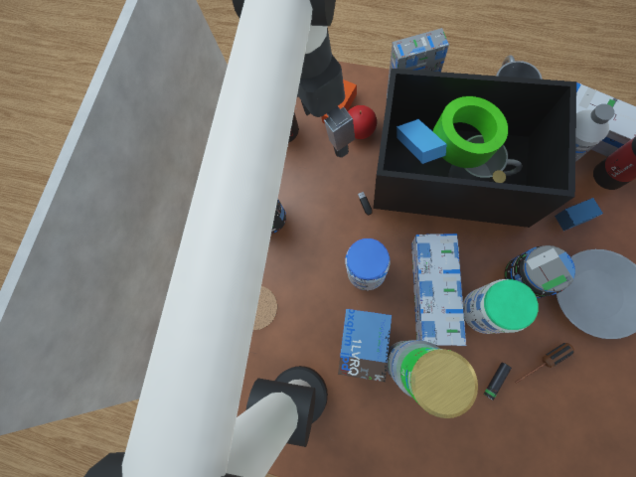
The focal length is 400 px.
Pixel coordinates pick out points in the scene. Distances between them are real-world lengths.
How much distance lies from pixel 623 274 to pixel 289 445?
674 millimetres

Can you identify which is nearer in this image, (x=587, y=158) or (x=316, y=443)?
(x=316, y=443)

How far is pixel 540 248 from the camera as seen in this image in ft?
2.154

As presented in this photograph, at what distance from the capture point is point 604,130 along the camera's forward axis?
2.226 ft

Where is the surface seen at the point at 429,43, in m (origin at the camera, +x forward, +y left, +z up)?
(0.679, -0.190, 0.332)

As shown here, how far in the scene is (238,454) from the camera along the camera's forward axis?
0.997ft

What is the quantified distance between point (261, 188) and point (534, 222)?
636mm

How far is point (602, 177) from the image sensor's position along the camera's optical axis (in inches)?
29.66

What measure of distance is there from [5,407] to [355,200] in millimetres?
679

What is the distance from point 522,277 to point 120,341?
0.805 metres

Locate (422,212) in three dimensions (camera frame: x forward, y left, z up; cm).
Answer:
(78.1, -20.5, 5.2)

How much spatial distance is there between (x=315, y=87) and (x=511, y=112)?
1.503 feet

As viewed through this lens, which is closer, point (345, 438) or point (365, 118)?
point (345, 438)

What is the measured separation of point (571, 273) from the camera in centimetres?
64.2

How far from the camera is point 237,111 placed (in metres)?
0.281

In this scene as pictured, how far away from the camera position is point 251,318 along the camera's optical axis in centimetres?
25.7

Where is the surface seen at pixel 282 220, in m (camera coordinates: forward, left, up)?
(0.791, 0.070, 0.036)

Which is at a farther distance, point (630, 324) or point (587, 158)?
point (587, 158)

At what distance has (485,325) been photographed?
0.641m

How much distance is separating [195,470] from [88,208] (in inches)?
23.50

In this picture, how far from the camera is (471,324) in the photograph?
708 mm
